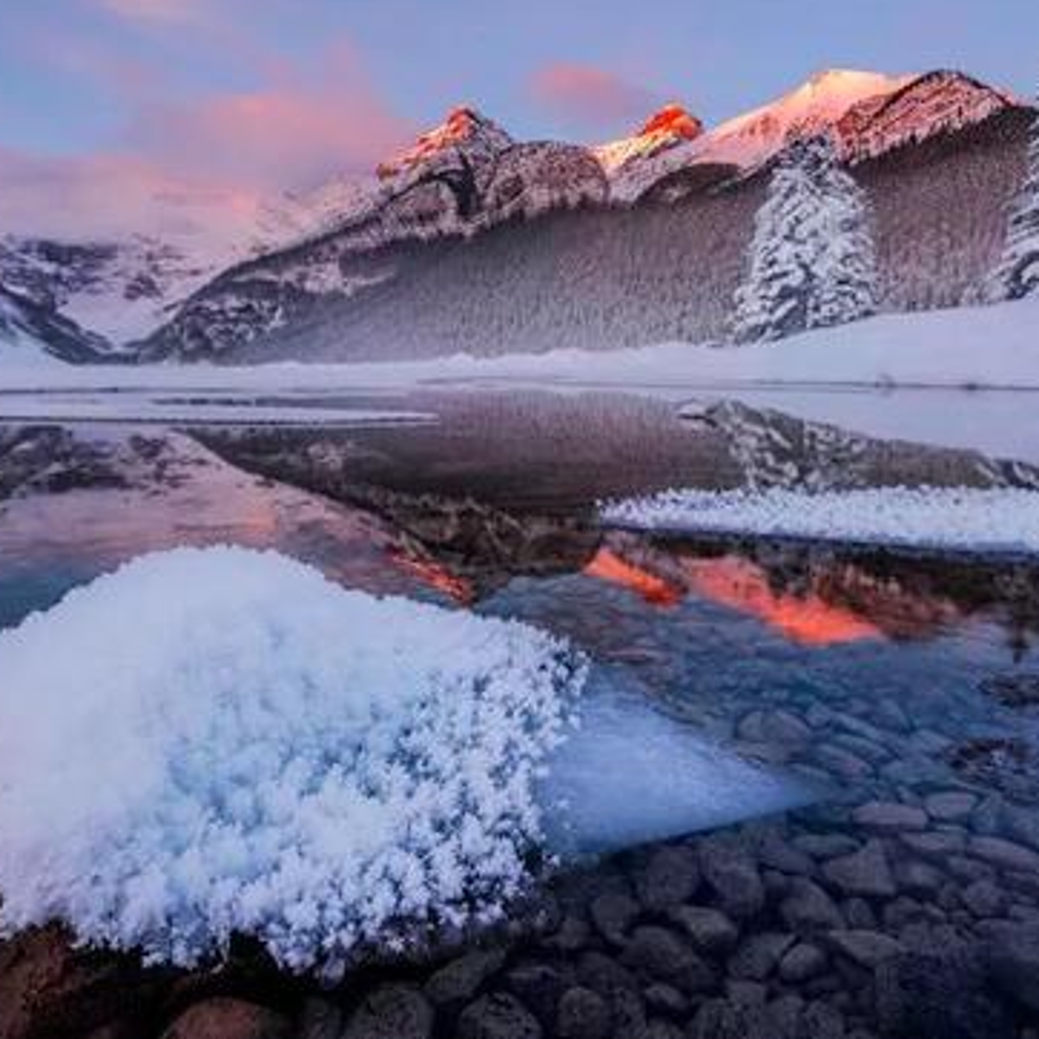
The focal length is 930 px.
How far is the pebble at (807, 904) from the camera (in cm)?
412.5
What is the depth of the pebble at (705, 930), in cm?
401.2
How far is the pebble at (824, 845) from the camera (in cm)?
466.4
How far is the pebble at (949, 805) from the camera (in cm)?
506.6
